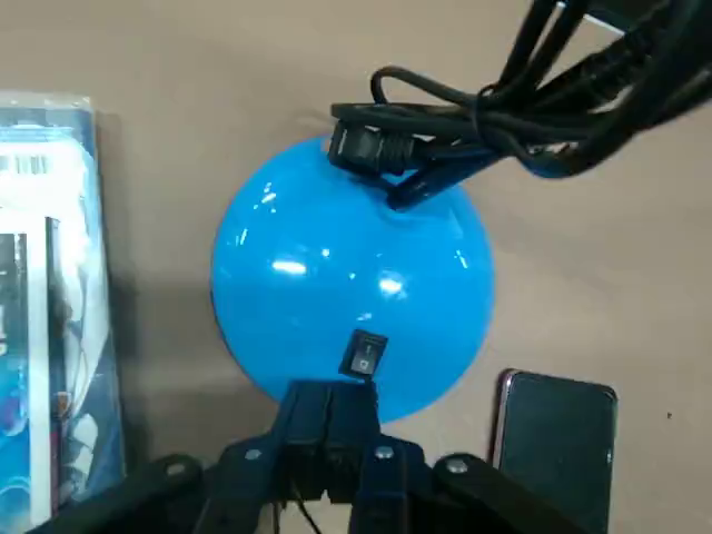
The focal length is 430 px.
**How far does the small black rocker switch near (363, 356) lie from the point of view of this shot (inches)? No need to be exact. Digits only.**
7

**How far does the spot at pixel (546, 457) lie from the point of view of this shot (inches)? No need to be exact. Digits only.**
9

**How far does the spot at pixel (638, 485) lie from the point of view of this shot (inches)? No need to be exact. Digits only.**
10

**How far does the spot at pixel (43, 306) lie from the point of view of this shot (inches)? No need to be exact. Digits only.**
6

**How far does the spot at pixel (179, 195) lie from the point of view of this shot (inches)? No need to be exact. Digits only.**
8

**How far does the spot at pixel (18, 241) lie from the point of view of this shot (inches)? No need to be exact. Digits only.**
6

